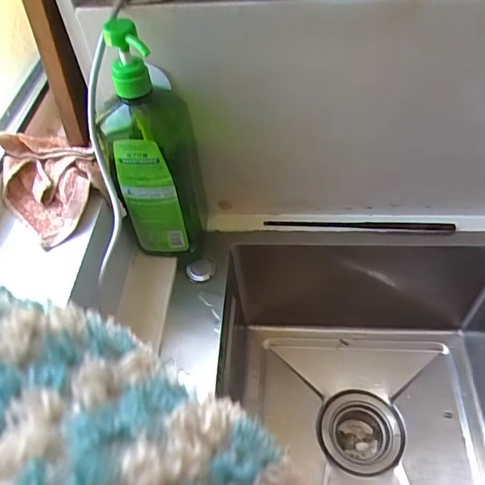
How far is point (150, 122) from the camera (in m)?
0.47
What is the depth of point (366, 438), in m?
0.64
